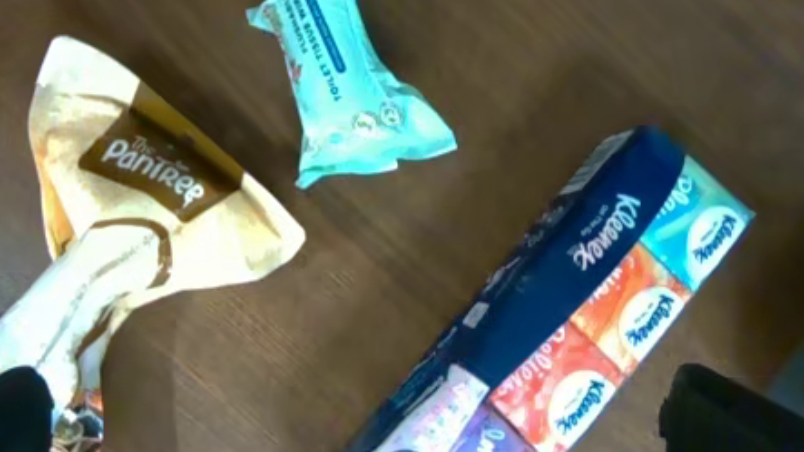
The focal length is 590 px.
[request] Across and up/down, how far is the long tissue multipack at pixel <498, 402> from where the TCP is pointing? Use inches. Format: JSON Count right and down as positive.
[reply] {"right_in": 2.1, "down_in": 5.1}
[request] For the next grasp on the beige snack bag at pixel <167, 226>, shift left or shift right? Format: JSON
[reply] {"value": "left"}
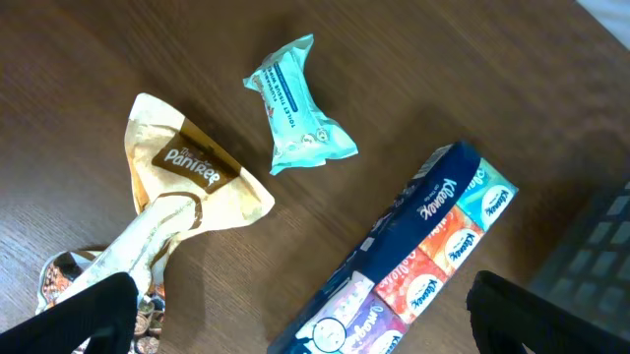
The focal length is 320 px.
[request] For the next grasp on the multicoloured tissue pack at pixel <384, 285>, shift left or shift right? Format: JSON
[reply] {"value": "right"}
